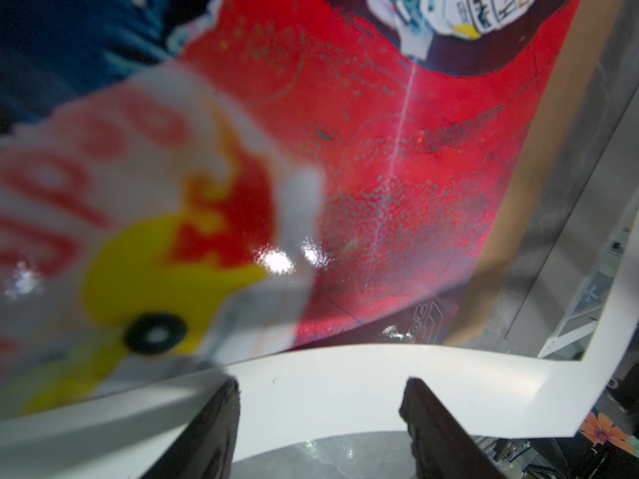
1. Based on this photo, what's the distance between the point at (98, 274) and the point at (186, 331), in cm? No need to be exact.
approx 3 cm
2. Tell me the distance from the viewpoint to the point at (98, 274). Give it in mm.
It's about 64 mm away.
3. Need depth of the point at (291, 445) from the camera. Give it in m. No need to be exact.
Its depth is about 0.14 m.
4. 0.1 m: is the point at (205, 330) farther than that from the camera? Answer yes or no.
no
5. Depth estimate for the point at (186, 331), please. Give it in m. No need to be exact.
Estimated at 0.08 m.
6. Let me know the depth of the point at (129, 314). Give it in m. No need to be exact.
The camera is 0.07 m from the point at (129, 314).
